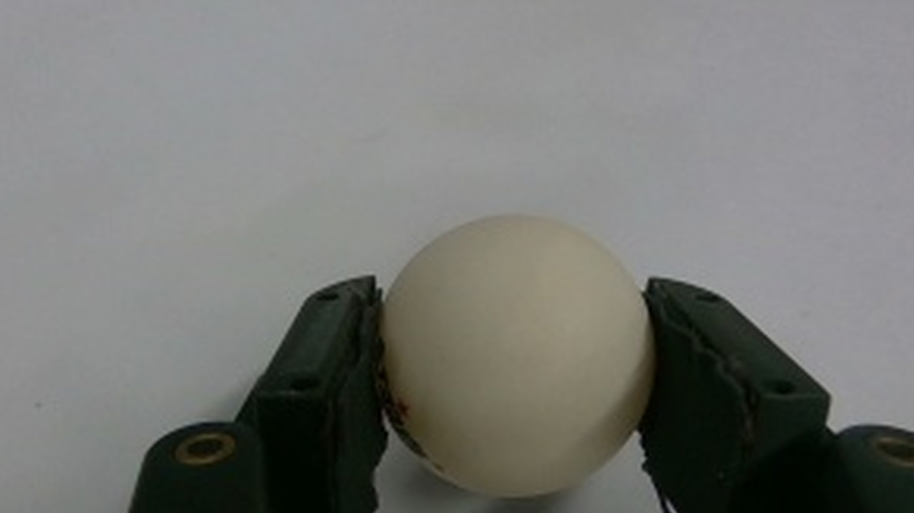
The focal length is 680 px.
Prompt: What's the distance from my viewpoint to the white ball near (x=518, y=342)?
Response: 3.3 in

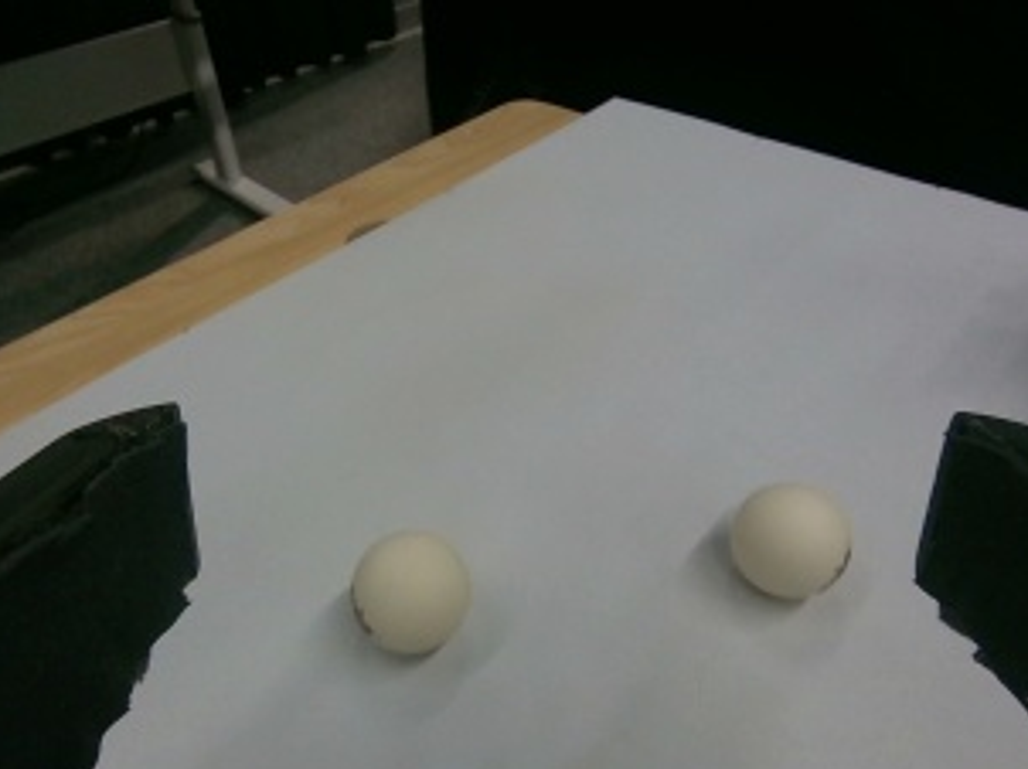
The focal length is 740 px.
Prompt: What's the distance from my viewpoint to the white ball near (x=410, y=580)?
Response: 9.1 in

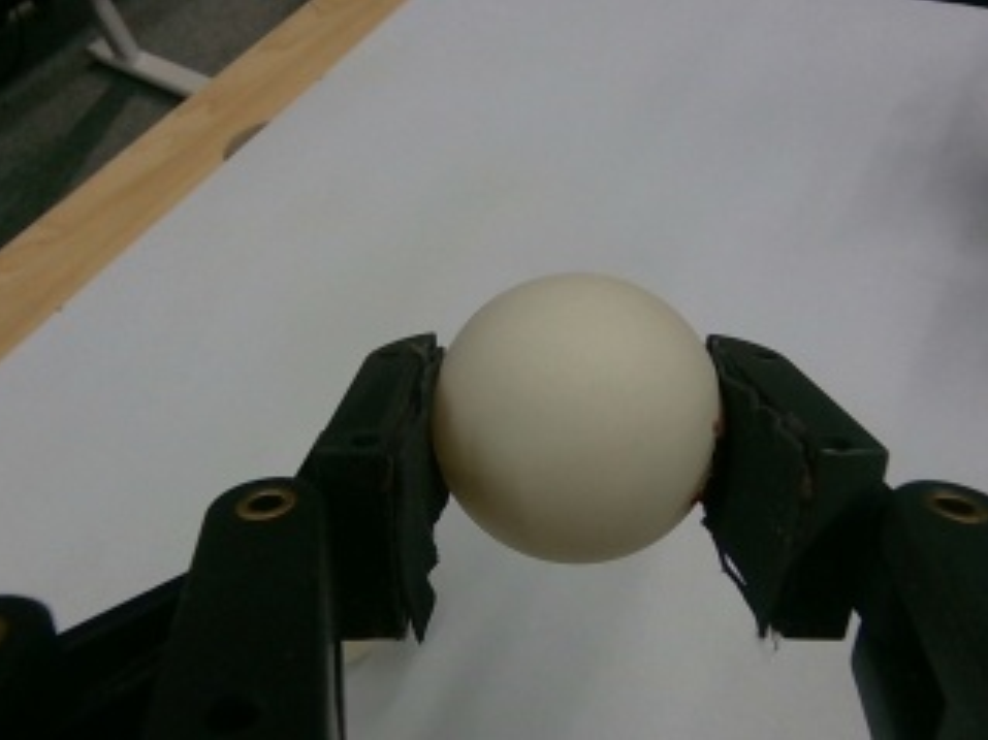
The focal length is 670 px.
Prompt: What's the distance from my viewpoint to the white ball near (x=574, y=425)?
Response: 3.2 in

